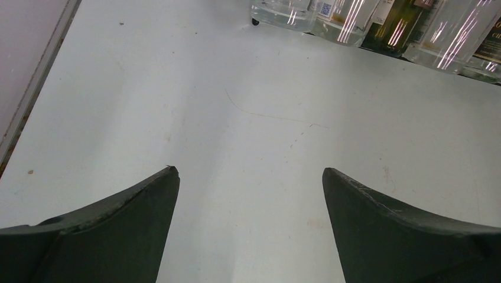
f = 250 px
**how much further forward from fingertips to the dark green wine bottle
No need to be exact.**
Approx. 29 centimetres

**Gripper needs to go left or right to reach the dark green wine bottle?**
Right

